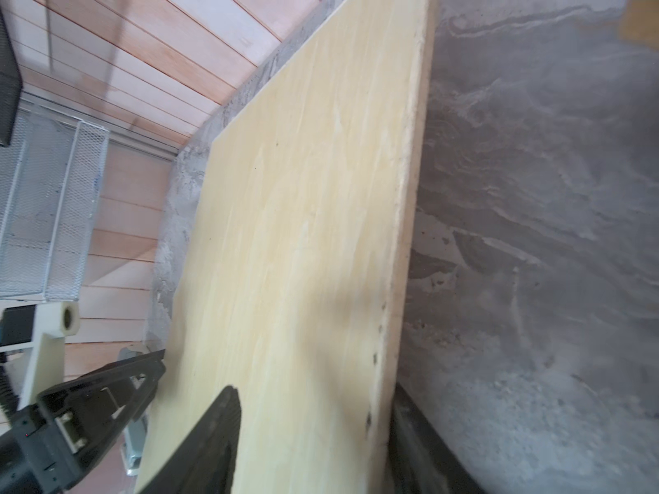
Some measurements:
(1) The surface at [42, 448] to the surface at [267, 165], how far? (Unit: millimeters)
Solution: 268 mm
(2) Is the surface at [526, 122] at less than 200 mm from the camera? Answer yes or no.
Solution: yes
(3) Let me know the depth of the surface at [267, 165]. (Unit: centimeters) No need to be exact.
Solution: 19 cm
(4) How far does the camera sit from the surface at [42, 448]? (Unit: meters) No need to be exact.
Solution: 0.20 m
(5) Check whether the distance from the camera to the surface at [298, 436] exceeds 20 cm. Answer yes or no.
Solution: no
